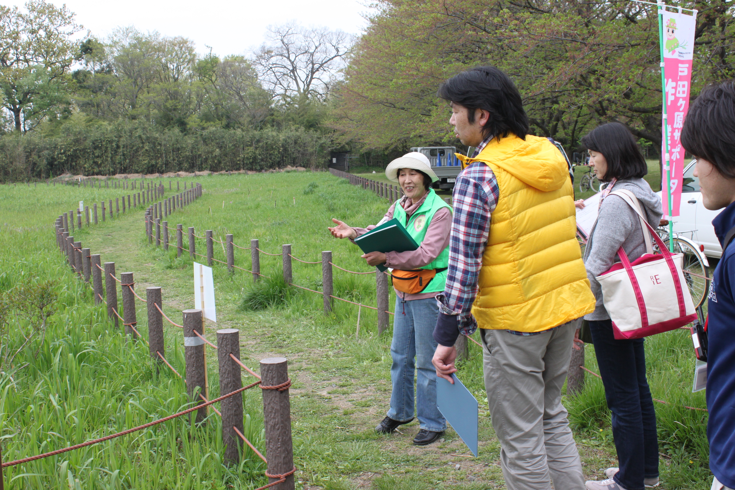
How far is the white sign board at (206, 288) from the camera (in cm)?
331.6
